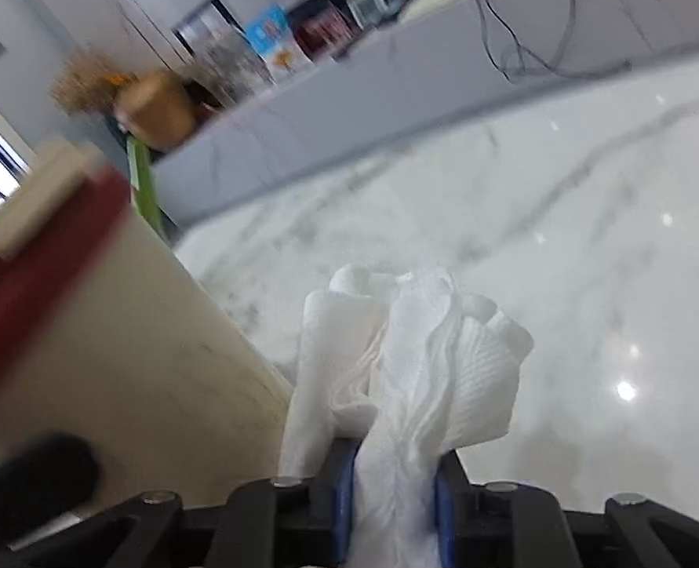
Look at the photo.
Query: Estimate how far from the lens the spot at (632, 462) is. Give it in meters. Roughly is fine. Reply in plain English.
Result: 0.18 meters.
Query: Please determine how far apart the spot at (165, 133) and the spot at (9, 89) are. Give it in meters. Roughly is fine. Reply in plain English.
Result: Estimated: 0.85 meters.
Query: what is distance of the spot at (380, 77) to the camera
Give it in meters. Roughly is fine. Reply in plain English.
Result: Looks like 1.54 meters.
